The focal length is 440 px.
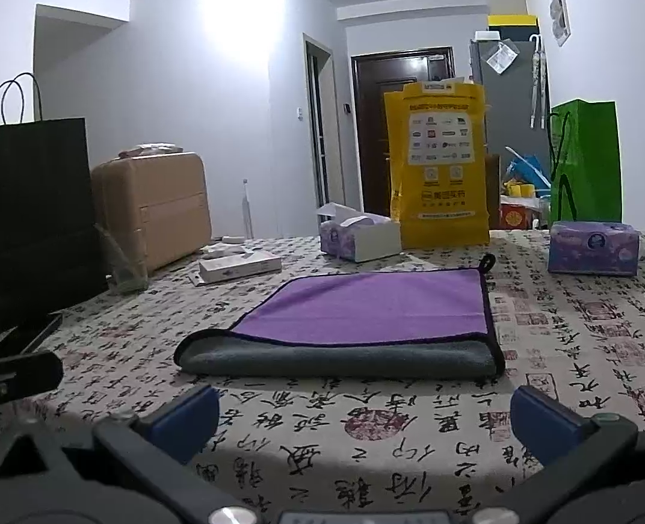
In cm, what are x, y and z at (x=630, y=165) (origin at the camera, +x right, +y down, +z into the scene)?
(112.3, -37.7, 134.0)

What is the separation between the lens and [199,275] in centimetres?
78.6

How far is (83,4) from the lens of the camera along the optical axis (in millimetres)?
2910

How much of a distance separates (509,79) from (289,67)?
5.793ft

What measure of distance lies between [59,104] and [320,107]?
2.709 metres

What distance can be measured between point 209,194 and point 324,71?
6.604 feet

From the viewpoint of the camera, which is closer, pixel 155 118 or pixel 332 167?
pixel 155 118

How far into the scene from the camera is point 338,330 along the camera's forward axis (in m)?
0.469

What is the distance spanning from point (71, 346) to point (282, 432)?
14.40 inches

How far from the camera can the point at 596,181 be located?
67.0cm

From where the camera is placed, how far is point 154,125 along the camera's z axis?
3.447 metres

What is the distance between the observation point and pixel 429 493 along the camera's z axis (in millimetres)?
236

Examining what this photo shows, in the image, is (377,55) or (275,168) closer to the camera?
(275,168)

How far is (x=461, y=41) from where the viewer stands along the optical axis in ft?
14.807

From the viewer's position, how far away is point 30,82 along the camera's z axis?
2517 millimetres

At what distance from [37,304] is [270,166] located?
8.942 ft

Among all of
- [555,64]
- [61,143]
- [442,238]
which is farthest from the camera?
[555,64]

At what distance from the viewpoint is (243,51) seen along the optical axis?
3127mm

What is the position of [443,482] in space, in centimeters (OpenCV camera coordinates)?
(6.9, 12.9, 23.4)

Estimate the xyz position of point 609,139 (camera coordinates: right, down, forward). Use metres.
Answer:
(0.494, -0.223, 0.646)

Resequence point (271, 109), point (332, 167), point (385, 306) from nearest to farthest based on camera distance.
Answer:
point (385, 306), point (271, 109), point (332, 167)

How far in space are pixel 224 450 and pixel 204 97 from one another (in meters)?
3.425

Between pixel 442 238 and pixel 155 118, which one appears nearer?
pixel 442 238
